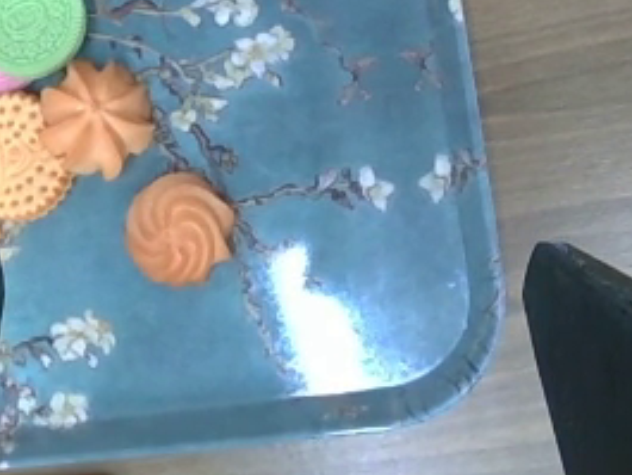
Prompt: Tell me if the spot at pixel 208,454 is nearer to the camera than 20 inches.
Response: yes

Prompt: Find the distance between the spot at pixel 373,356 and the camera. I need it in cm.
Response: The estimated depth of the spot at pixel 373,356 from the camera is 34.1 centimetres.

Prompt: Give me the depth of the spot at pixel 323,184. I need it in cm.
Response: The spot at pixel 323,184 appears at a camera distance of 34.0 centimetres.

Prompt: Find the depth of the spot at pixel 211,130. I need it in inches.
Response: In this image, the depth of the spot at pixel 211,130 is roughly 13.6 inches.

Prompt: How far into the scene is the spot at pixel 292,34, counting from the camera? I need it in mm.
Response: The camera is separated from the spot at pixel 292,34 by 338 millimetres.

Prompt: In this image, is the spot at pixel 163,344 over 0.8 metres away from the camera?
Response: no

